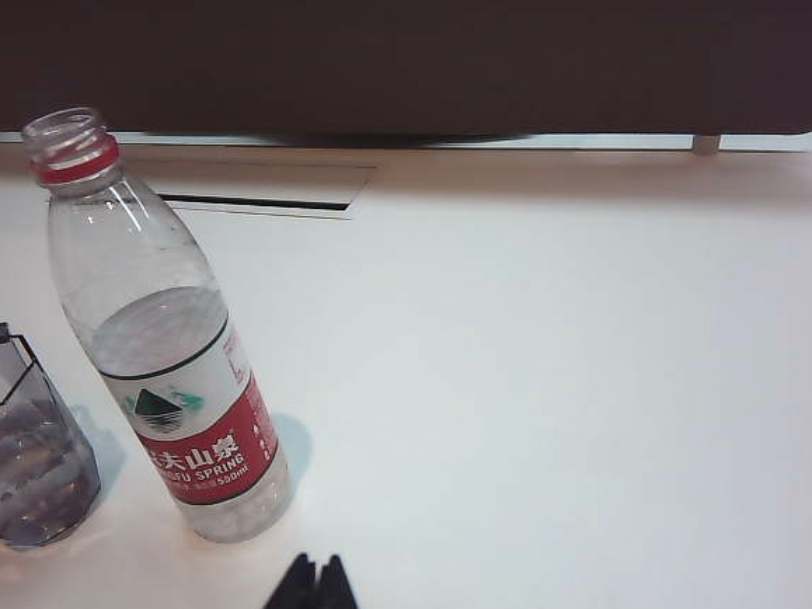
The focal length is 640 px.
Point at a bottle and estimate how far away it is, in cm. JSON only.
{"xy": [170, 352], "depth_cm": 26.7}
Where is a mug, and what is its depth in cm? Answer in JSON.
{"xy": [9, 449], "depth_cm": 32.4}
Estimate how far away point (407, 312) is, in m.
0.482
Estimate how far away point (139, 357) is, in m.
0.263
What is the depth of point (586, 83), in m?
0.582
